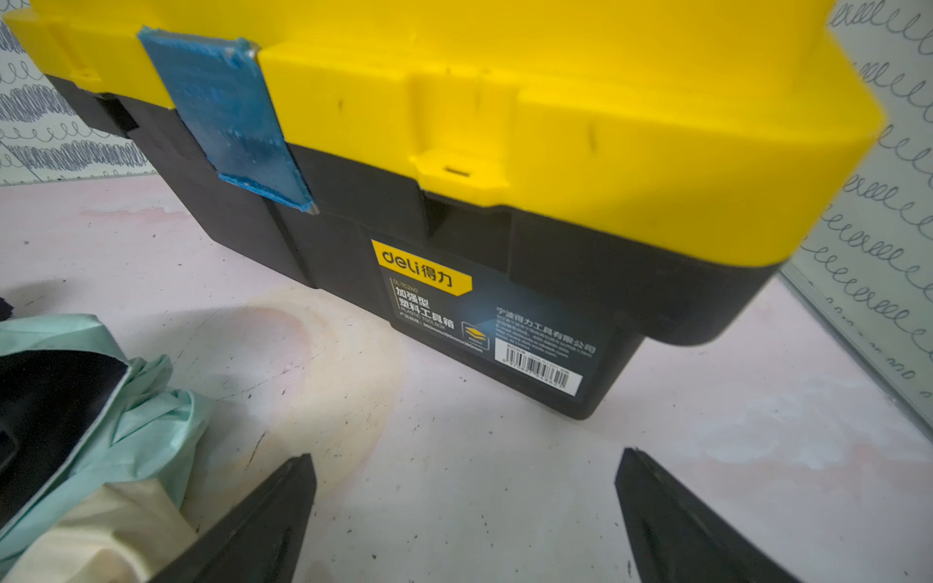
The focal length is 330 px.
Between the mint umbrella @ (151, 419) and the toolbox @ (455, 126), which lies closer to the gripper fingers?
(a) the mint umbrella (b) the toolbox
(b) the toolbox
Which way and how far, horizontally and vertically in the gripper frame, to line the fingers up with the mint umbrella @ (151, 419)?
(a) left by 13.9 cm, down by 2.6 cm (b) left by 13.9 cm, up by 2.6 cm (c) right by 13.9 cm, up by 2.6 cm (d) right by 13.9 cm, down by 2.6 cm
(a) left by 13.9 cm, down by 2.6 cm
